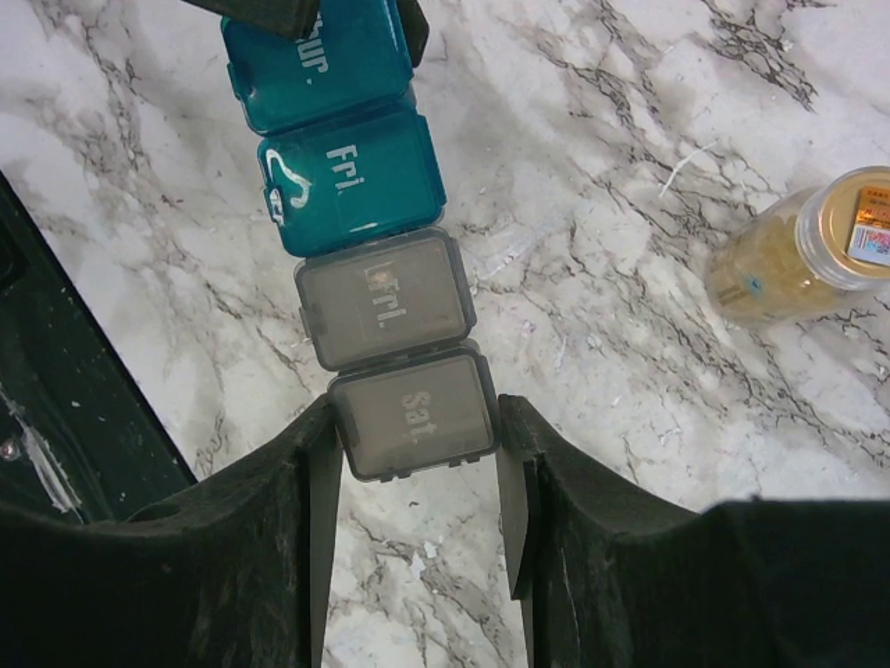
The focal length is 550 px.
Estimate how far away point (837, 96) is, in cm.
27.5
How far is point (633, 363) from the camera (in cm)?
27.4
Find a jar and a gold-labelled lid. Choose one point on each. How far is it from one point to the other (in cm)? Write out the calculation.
Jar: pixel (811, 256), depth ≈ 18.7 cm
Gold-labelled lid: pixel (839, 209), depth ≈ 18.0 cm
Gap in the image plane ≈ 1.5 cm
Depth gap = 18.7 − 18.0 = 0.7 cm
Total distance = √(gap in the image plane² + depth gap²) = √(1.5² + 0.7²) = 1.7 cm
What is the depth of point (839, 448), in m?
0.26
